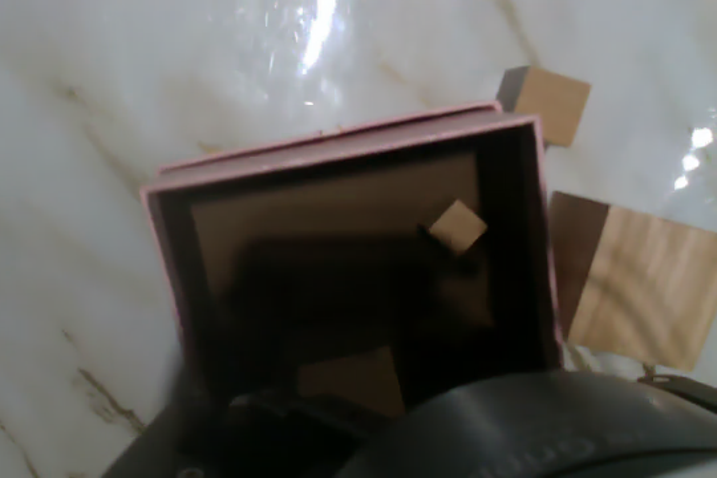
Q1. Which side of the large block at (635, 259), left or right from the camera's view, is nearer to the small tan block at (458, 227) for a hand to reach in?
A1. left

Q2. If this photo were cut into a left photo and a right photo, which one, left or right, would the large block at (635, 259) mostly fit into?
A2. right

